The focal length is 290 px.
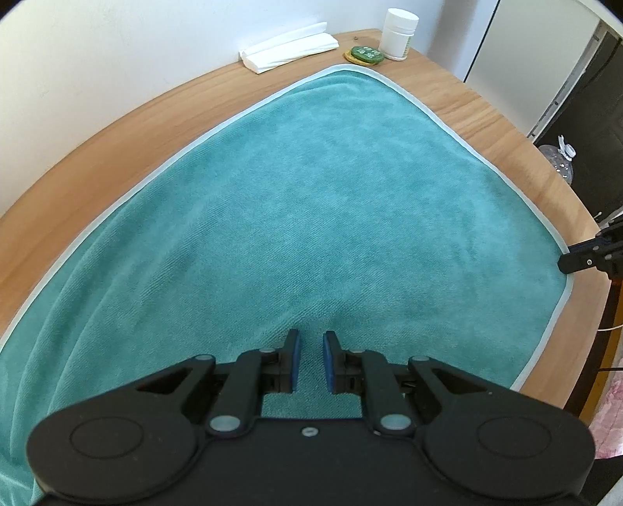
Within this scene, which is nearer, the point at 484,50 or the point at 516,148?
the point at 516,148

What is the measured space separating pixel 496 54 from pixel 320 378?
0.614 m

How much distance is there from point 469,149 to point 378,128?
3.91 inches

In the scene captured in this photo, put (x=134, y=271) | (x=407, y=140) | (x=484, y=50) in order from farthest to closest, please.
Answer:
(x=484, y=50) → (x=407, y=140) → (x=134, y=271)

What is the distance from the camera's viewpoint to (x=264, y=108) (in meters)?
0.248

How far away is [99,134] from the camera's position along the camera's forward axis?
9.27 inches

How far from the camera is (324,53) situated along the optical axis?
30.9cm

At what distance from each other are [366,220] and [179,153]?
6.50 inches

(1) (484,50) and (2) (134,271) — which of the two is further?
(1) (484,50)

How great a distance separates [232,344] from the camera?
0.164 m

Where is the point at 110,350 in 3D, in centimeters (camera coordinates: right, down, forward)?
(-13.4, 6.4, 15.3)

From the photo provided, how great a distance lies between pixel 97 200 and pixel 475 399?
0.282m

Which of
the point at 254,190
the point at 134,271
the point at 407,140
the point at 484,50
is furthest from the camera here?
the point at 484,50

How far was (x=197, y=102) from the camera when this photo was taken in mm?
255

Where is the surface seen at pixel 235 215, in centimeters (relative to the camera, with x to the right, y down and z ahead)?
(-5.3, -2.7, 20.1)

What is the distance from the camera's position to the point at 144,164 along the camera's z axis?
0.717ft

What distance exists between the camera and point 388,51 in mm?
311

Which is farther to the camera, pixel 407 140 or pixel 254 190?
pixel 407 140

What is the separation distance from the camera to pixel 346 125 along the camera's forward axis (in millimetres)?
248

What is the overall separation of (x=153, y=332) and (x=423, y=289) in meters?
0.181

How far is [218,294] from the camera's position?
0.176 metres

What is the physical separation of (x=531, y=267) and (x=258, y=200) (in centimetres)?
23.8

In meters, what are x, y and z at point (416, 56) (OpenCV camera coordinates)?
(0.153, -0.289, 0.336)
